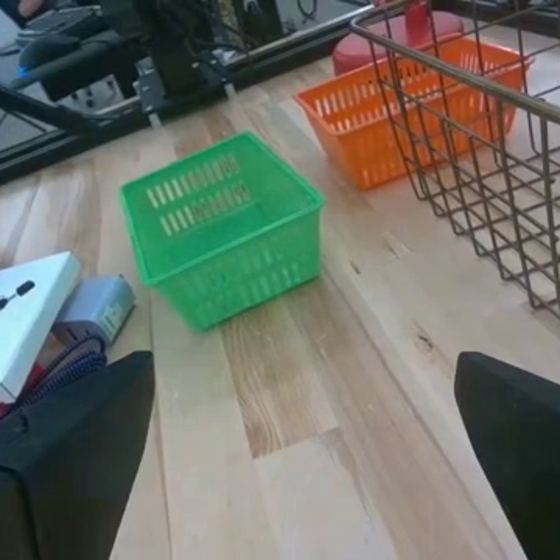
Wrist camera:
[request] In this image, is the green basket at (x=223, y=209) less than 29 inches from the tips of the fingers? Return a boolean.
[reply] True
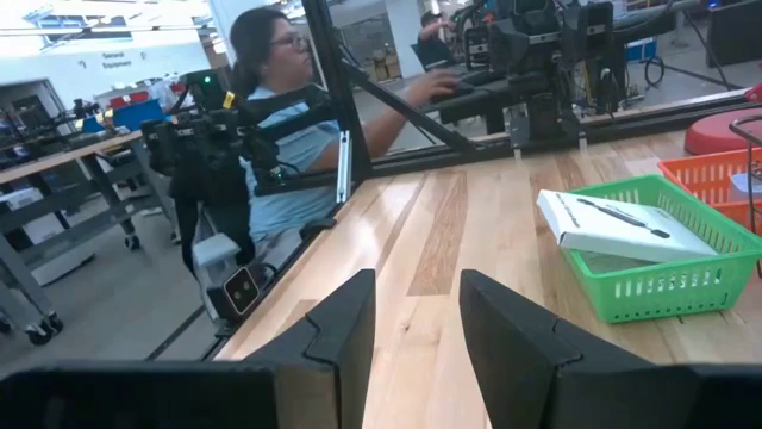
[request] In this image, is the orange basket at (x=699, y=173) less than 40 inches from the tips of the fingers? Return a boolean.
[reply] True
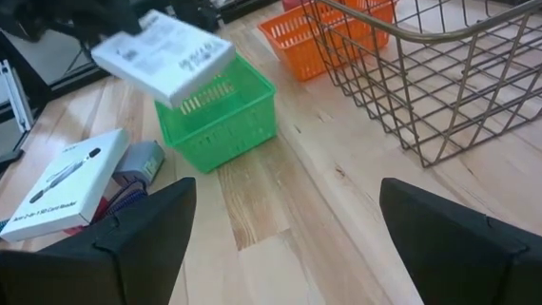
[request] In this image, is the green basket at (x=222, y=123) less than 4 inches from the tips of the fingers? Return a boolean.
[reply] False
